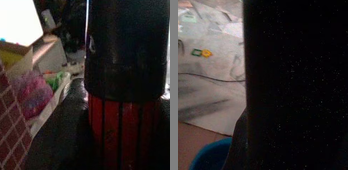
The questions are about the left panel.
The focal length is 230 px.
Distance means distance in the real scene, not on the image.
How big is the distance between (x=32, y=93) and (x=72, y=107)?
85.1 cm

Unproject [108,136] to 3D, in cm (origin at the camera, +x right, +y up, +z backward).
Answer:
(0.6, -1.4, -6.3)

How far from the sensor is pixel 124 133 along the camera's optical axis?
0.06 m

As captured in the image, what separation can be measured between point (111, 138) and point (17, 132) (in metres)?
0.64

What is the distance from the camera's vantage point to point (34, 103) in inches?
35.21

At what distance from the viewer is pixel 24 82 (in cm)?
91.0

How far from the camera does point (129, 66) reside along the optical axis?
5.4 centimetres

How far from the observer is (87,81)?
62mm

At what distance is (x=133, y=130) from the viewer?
0.06 metres

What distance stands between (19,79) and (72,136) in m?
0.89

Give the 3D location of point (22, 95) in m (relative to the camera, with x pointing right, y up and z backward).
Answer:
(-0.231, -0.039, -0.882)

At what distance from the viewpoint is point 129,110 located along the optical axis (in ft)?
0.20

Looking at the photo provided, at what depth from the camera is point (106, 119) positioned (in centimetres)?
6.1

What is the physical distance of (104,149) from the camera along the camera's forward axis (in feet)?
0.21

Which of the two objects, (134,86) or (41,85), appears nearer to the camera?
(134,86)

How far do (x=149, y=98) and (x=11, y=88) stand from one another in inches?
24.87

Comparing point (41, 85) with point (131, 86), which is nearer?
point (131, 86)

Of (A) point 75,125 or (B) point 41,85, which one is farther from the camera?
(B) point 41,85

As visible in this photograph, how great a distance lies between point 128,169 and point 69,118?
0.073ft

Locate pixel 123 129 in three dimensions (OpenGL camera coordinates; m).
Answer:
(0.010, -0.012, -0.062)
